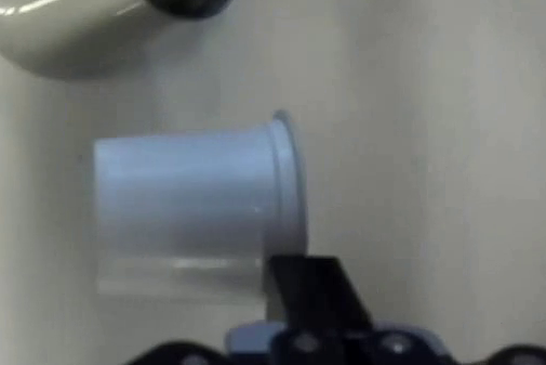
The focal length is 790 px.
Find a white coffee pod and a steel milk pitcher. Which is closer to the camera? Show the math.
White coffee pod: pixel (196, 193), depth ≈ 17.4 cm
Steel milk pitcher: pixel (75, 10), depth ≈ 26.2 cm
Depths: 17.4 < 26.2
Closer: white coffee pod
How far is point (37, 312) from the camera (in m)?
0.328
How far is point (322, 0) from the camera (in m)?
0.425
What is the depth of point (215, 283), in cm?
17.9
